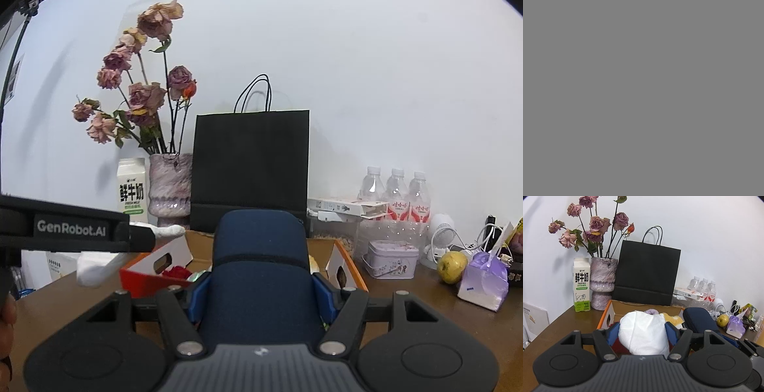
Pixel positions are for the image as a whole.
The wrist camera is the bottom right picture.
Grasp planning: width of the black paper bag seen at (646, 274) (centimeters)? Somewhere near 25 centimeters.
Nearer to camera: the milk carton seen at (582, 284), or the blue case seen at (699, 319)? It's the blue case.
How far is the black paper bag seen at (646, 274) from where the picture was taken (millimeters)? It's roughly 463 millimeters from the lens.
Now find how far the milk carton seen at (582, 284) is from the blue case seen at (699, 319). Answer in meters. 0.44 meters or so.
